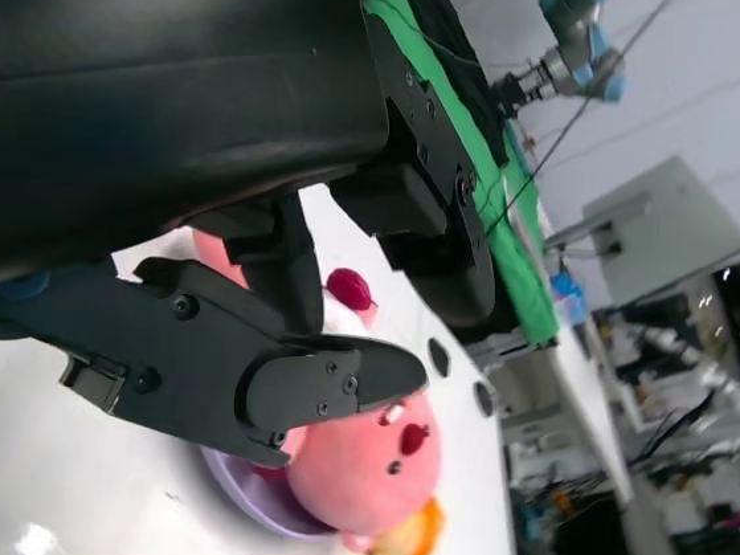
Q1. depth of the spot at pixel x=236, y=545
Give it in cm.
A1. 32.3

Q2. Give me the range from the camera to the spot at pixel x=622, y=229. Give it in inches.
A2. 56.8

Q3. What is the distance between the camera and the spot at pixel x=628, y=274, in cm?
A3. 137.7

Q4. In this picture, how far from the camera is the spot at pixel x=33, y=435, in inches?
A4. 9.9

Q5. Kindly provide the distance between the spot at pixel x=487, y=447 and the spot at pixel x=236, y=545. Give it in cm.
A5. 51.5

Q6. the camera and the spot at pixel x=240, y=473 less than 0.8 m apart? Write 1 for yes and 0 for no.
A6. 1

